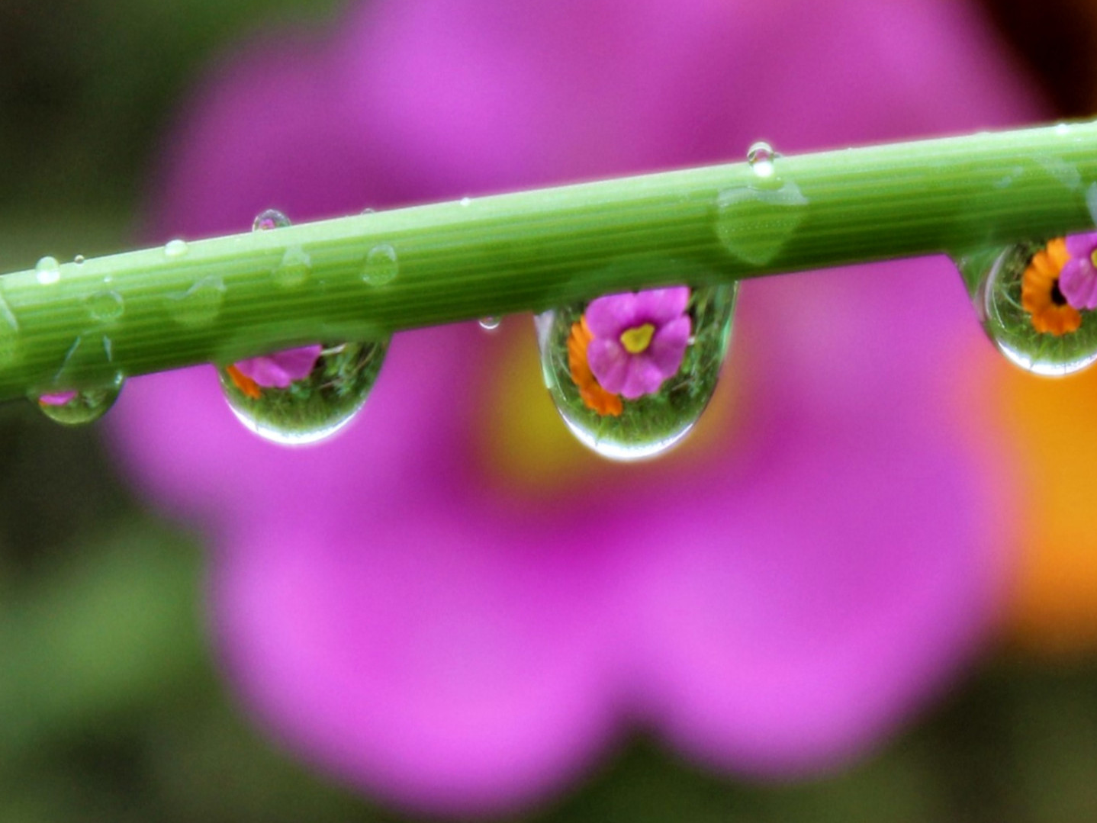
the pink petal at 424,650 camera distance: 11.7 cm.
depth at the spot at 14,450: 12.7 cm.
depth to the spot at 403,50: 11.9 cm.
camera-to-blurred pink flower at 452,453 distance: 12.3 cm.
measured depth of the dark flower center at 1048,22: 13.6 cm.
